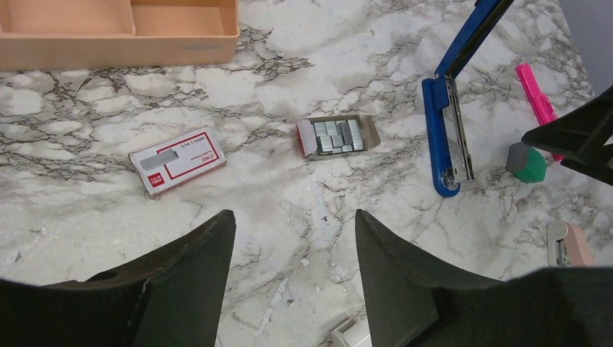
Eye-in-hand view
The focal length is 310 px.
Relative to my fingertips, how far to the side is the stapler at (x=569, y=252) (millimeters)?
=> Right by 349 mm.
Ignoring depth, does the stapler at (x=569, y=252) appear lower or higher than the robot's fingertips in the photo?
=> Lower.
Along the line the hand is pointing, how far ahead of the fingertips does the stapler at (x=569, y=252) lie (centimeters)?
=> Roughly 10.1 cm.
